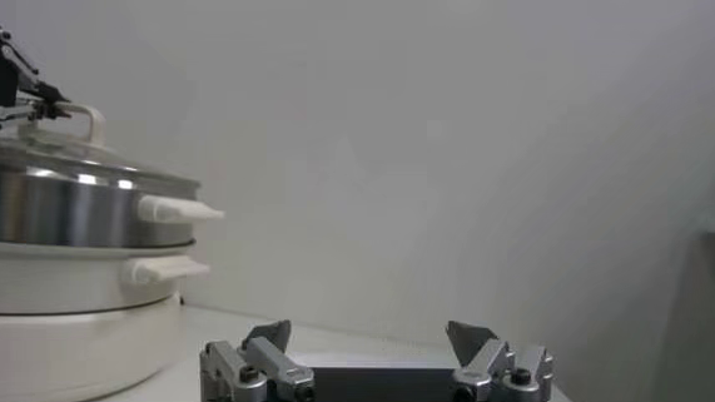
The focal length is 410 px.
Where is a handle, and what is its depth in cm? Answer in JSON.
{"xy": [164, 211], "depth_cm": 38.4}
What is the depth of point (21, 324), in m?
0.331
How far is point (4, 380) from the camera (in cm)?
32.9
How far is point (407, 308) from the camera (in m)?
0.738
